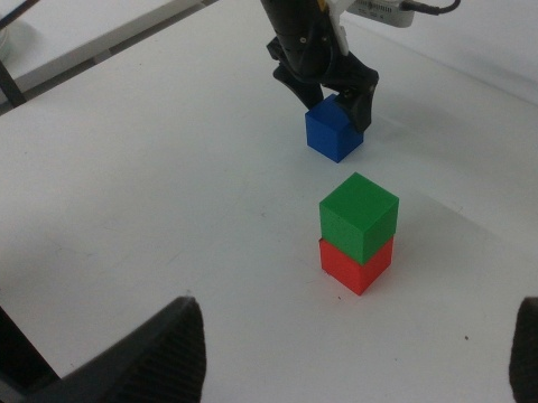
In the left-right direction, how far is the green cube from the fingers? Measure in millimetres. A rough figure will do. Spell it out.
Right: sixteen millimetres
Would moving the gripper 700 millimetres in its pointing direction leave it still before the green cube? Yes or no?
No
